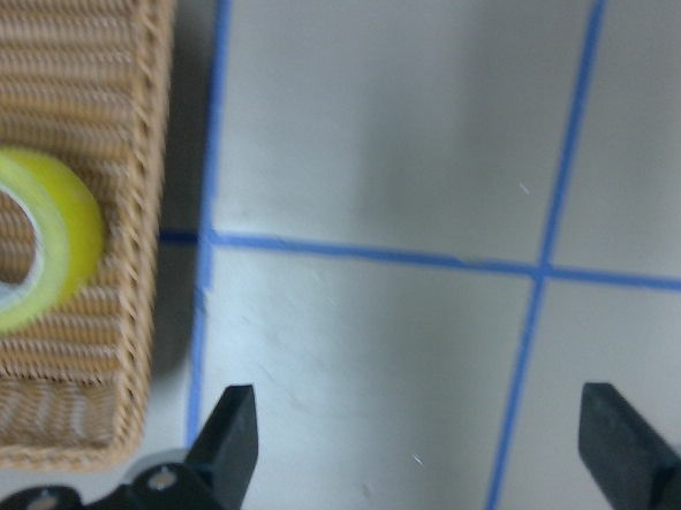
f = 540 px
the tape L/R of the gripper: left
remaining TCP advance to the tape (inches): 7
Wrist camera up/down from the gripper's centerline toward the tape: up
